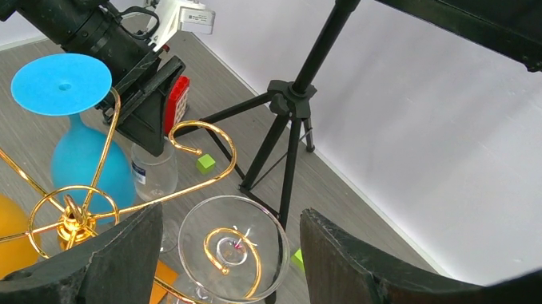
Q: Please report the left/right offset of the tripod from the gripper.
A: 6.9 centimetres to the right
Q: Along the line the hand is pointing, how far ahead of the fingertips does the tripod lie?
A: 26.8 centimetres
